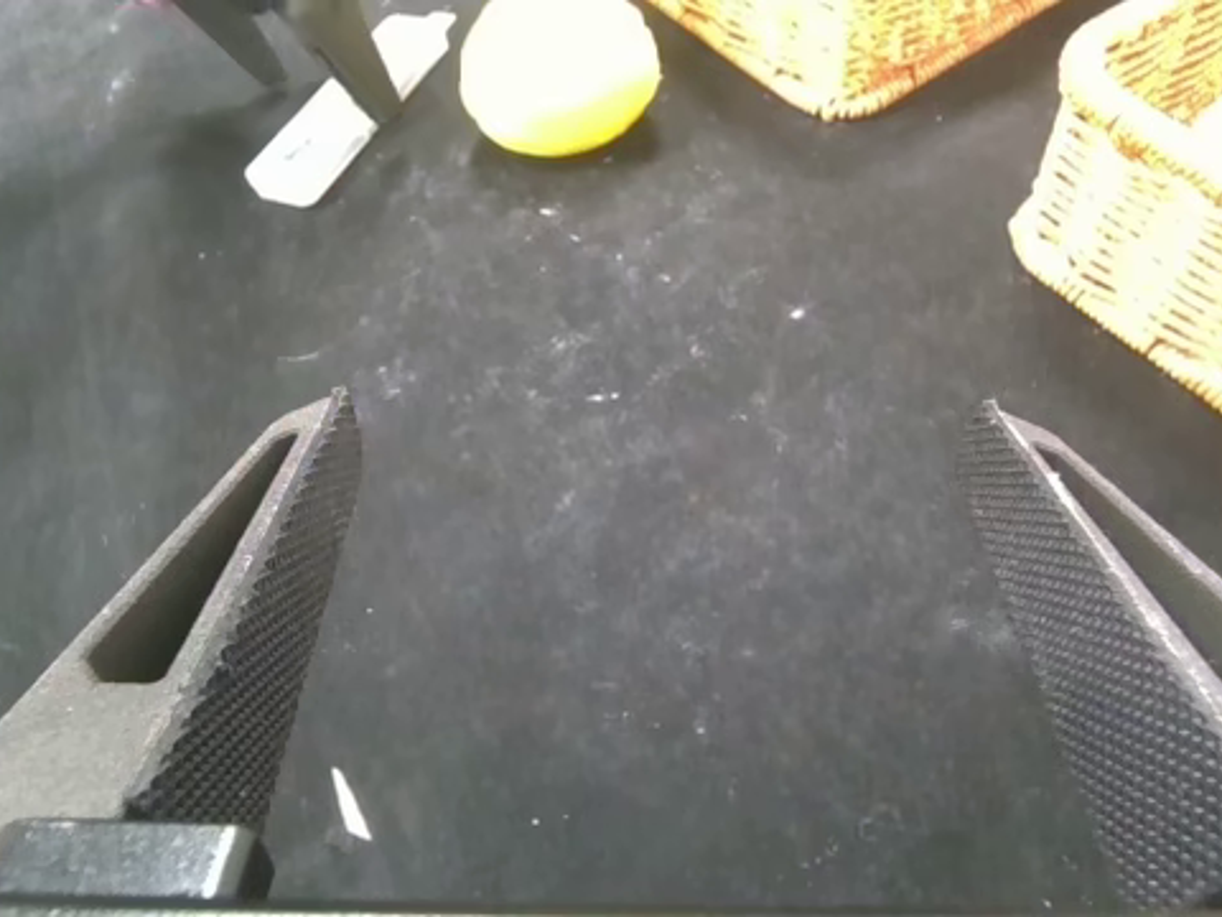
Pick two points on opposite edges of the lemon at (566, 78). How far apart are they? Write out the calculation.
True size ≈ 8.0 cm
Edges: (462, 78), (658, 78)
Size in pixels = 658 - 462 = 196 px
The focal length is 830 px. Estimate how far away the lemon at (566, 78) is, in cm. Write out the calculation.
Distance = focal length * true size / size in pixels = 830 * 8.0 / 196 = 33.9 cm
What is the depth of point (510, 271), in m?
0.331
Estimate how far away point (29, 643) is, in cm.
28.1
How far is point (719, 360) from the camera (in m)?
0.288
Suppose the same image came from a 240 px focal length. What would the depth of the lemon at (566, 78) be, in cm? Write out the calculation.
Distance = focal length * true size / size in pixels = 240 * 8.0 / 196 = 9.8 cm
